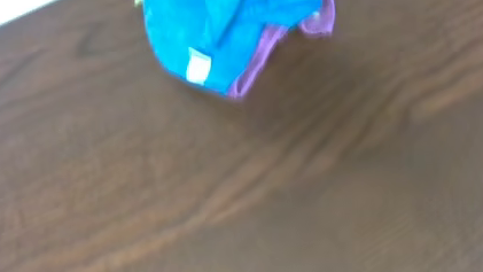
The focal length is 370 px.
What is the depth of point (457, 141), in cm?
36.1
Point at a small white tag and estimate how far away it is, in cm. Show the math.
Pixel: (201, 62)
Edge pixels: (197, 83), (200, 53)
Span in pixels = √((200 - 197)² + (83 - 53)²) = 30 px
Actual span ≈ 2.8 cm
Depth = focal length × actual span / span in pixels = 370 × 2.8 / 30 = 34.5 cm
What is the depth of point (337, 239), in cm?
34.3
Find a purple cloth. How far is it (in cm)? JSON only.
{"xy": [318, 24], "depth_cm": 39.9}
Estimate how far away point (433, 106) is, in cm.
37.4
